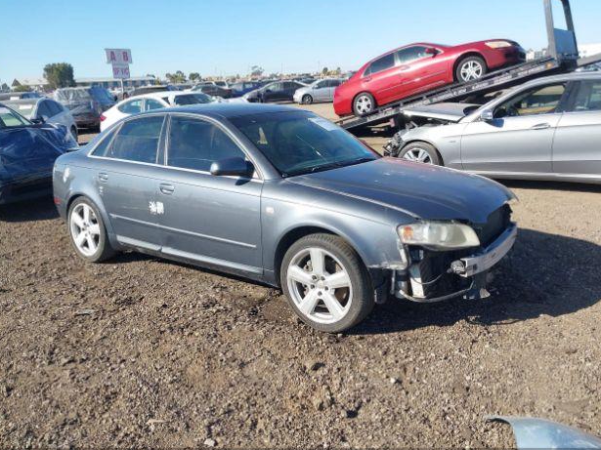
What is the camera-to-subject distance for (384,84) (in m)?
12.4

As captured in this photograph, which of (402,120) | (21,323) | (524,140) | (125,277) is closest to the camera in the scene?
(21,323)

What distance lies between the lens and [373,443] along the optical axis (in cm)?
268

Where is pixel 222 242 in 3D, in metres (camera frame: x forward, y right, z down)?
(4.25, -0.61, 0.14)

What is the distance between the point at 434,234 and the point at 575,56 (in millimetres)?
9216

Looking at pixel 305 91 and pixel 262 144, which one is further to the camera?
pixel 305 91

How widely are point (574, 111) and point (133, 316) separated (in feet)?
19.4

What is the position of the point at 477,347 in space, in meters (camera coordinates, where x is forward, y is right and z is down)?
(3.51, 1.15, 0.79)

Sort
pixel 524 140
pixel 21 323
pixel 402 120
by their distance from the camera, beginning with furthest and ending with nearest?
pixel 402 120
pixel 524 140
pixel 21 323

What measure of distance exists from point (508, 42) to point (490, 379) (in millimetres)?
9877

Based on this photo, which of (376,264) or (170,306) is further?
(170,306)

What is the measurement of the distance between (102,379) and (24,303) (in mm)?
1637

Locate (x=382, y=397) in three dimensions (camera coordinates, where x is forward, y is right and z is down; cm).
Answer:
(305, 46, 98)

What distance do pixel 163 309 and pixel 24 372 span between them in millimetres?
1106

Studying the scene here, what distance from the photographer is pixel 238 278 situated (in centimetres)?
486

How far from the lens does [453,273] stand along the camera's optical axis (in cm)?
361

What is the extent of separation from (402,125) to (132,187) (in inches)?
316

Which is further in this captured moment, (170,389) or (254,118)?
(254,118)

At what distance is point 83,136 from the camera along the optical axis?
19010 millimetres

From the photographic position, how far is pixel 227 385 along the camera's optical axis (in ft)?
10.6

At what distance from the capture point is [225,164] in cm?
404

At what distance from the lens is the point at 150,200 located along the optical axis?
4673mm

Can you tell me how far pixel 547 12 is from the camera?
9701mm
